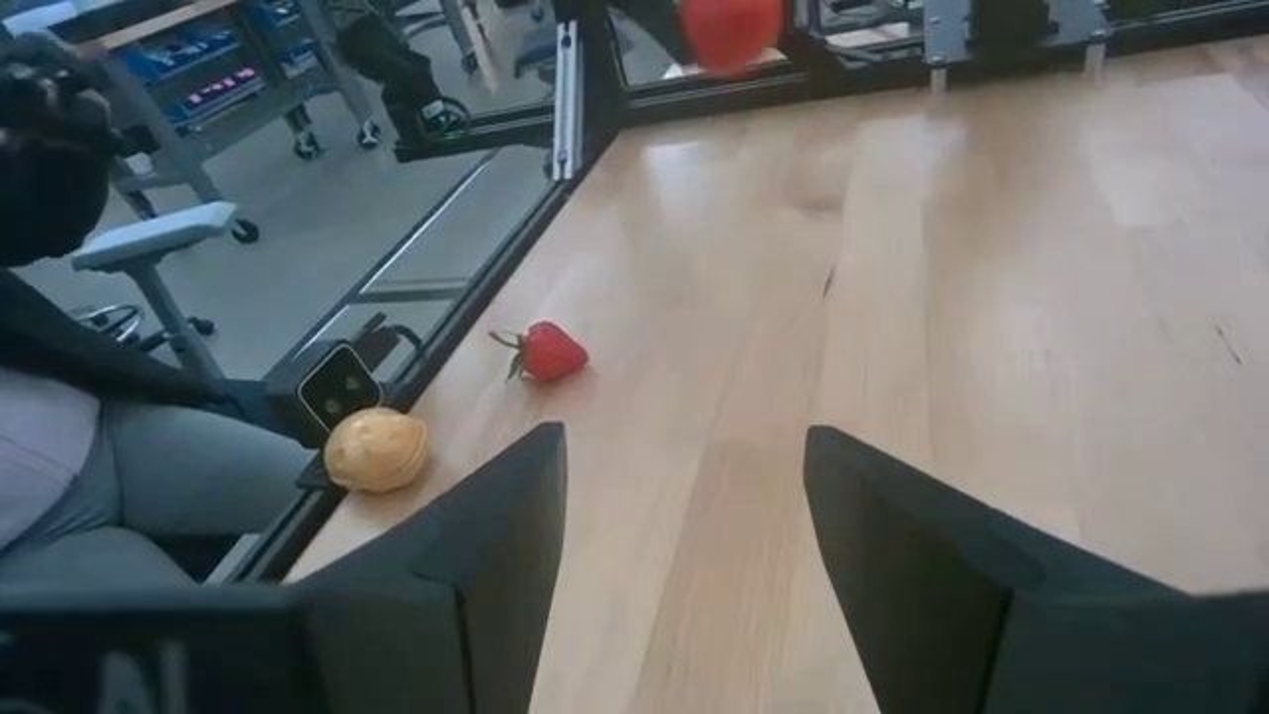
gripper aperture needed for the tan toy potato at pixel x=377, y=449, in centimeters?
5.3 centimeters
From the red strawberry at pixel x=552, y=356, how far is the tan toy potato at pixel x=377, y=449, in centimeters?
10.3 centimeters
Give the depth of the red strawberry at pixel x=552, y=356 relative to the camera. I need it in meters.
0.359 meters
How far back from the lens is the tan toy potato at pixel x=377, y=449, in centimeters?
31.5 centimeters
